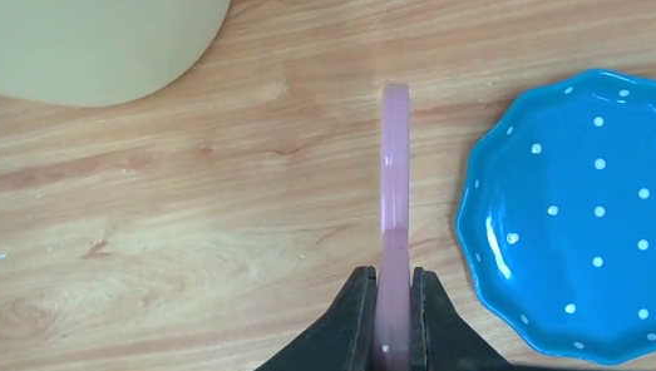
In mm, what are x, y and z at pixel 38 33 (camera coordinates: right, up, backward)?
(-128, 67, -259)

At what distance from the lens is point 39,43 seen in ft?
0.88

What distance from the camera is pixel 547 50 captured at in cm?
37.2

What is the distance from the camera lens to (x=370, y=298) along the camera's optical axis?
0.374 ft

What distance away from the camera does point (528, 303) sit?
0.36 metres

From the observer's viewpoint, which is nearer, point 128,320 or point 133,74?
point 133,74

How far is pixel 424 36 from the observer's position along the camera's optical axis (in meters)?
0.39

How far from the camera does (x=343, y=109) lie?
393 mm

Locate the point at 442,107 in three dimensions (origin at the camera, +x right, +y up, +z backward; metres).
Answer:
(0.083, 0.056, -0.382)

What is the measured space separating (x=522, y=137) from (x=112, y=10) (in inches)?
10.12

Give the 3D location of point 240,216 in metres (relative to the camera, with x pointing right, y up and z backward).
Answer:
(-0.062, -0.023, -0.401)

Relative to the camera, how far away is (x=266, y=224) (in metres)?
0.40

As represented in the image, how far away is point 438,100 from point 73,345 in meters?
0.32

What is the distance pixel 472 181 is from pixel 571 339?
12.9cm

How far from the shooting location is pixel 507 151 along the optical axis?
36.2 centimetres

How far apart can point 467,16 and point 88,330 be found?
360 mm

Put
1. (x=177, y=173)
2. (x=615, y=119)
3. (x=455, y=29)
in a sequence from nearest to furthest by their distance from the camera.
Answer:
(x=615, y=119), (x=455, y=29), (x=177, y=173)

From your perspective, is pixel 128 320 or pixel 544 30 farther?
pixel 128 320

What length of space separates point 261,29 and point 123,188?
6.09 inches

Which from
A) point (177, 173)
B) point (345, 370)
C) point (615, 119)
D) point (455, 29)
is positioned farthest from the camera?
point (177, 173)

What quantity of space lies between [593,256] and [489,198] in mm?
83

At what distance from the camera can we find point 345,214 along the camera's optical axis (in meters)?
0.39

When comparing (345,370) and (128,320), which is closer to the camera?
(345,370)
